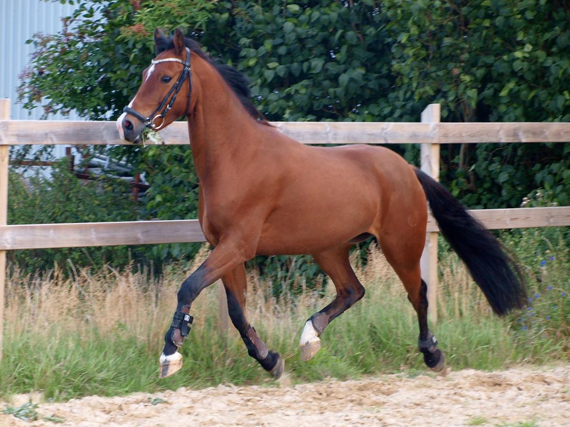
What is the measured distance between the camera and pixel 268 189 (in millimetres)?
8656

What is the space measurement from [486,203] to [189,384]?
24.4ft

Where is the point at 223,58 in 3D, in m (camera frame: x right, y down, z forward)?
(-0.75, -1.88, 16.61)

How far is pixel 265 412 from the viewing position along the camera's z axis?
824cm

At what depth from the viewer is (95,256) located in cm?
1666

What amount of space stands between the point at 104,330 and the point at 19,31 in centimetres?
1743

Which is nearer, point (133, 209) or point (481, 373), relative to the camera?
point (481, 373)

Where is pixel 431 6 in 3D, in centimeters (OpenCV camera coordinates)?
(157, -222, 1466)

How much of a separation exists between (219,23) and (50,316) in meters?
6.62

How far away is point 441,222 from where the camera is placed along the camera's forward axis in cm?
1063

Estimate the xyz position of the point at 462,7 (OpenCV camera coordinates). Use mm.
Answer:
(1952, -2262, 15055)

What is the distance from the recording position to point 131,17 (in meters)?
15.0

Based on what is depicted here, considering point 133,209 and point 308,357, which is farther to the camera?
point 133,209

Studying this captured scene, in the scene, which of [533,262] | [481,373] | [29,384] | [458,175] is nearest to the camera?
[29,384]

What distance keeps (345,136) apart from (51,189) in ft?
25.4

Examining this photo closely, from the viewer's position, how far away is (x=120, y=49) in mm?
16000

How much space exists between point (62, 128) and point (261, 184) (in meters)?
1.40

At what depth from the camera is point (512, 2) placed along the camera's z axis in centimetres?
1352

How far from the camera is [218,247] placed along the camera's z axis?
8.32 meters

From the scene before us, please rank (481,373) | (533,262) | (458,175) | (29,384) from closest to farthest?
(29,384) → (481,373) → (533,262) → (458,175)

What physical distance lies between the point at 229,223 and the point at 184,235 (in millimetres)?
1528

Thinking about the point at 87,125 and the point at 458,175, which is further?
the point at 458,175

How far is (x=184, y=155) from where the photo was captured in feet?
47.3
